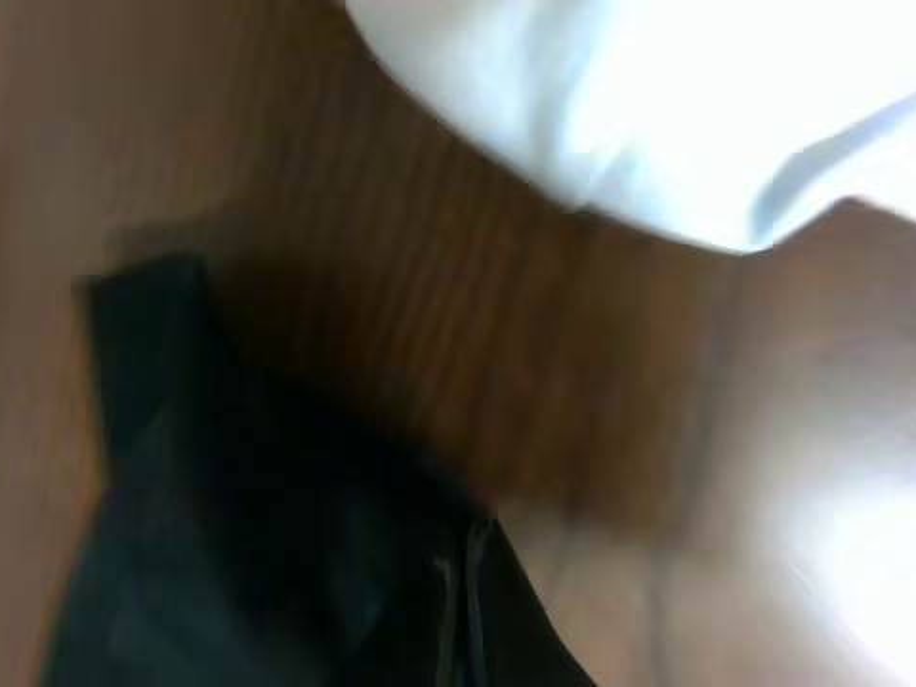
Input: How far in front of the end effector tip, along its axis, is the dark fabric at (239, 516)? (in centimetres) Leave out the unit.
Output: 3.2
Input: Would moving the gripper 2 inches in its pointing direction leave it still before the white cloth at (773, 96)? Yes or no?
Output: No.
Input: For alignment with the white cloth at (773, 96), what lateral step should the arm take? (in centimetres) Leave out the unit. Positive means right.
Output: 4.4
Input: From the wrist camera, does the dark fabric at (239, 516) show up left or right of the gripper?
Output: left
